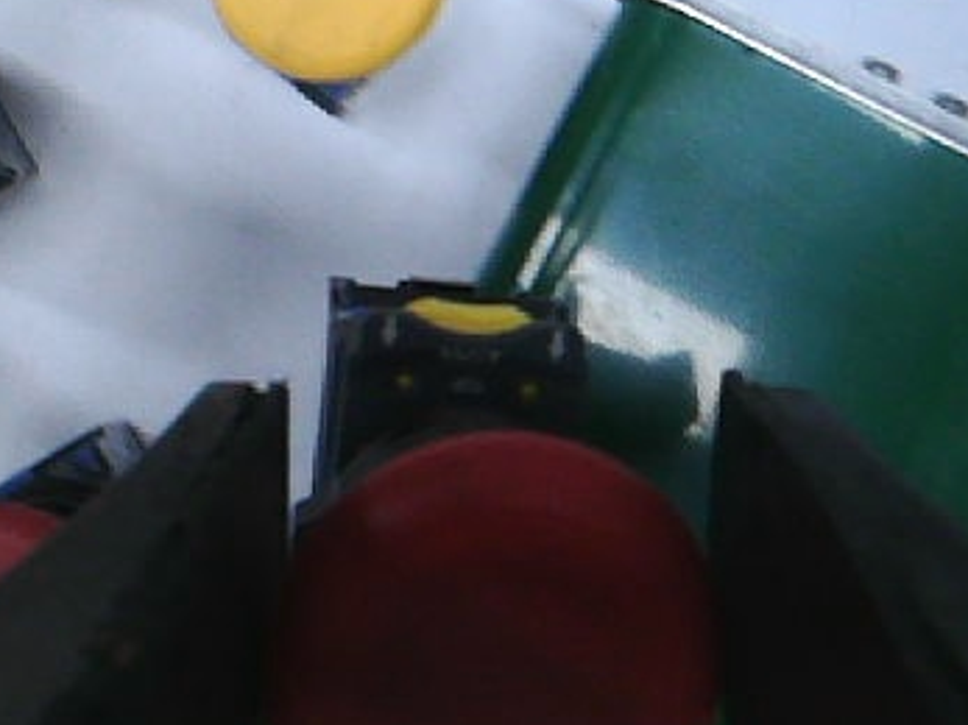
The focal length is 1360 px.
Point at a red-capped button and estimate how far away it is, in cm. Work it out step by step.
Position in the image: (492, 670)
Endpoints: (274, 660), (712, 660)
Apparent size = 712 - 274 = 438 px
Actual size: about 3.7 cm
Distance from the camera = focal length * actual size / apparent size = 1360 * 3.7 / 438 = 11.5 cm
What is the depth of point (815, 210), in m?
0.221
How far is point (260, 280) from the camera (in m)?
0.286
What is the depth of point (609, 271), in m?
0.219
